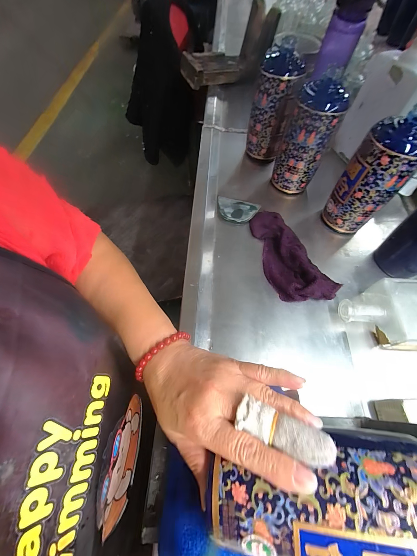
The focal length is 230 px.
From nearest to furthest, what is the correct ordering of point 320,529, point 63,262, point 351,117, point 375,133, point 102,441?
1. point 320,529
2. point 102,441
3. point 63,262
4. point 375,133
5. point 351,117

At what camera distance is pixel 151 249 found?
1161 millimetres

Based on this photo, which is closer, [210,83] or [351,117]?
[351,117]

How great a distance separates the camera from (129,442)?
26.5cm

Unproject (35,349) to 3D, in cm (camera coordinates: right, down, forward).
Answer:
(-11.8, 4.9, 16.0)

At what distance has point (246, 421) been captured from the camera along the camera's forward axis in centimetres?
17.1

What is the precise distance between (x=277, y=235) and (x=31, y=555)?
42.0 centimetres

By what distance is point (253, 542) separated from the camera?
15.3cm

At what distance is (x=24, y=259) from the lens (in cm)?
18.0

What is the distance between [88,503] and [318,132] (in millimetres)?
516

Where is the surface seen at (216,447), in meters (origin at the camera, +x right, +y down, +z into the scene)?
(0.006, 0.120, 0.166)

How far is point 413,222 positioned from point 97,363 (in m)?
0.450

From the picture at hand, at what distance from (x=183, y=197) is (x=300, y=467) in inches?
50.15

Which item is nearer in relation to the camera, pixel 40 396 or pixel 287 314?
pixel 40 396

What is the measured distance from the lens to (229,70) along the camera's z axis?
2.245 feet

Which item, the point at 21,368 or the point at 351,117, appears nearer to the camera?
the point at 21,368

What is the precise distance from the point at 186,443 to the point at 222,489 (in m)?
0.041

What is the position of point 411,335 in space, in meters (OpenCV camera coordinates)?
(0.257, 0.073, 0.297)

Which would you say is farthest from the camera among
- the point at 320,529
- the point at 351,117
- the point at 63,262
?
the point at 351,117

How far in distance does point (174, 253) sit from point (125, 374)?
924 millimetres

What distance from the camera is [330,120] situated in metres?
0.356

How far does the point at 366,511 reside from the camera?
14.3cm

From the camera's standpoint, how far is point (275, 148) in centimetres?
49.3
